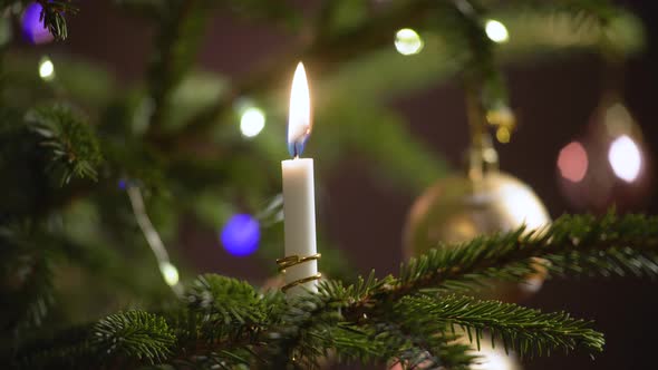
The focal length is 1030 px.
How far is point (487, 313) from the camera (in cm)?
38.2
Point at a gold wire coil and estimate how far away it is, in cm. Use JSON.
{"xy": [294, 262], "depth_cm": 38.6}
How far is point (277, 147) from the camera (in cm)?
70.5
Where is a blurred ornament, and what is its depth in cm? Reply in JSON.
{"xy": [477, 201], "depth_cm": 54.5}
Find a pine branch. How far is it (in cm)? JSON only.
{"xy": [502, 324], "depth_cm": 37.8}
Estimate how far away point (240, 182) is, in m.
0.614
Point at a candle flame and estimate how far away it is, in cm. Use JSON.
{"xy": [299, 113], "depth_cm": 41.1}
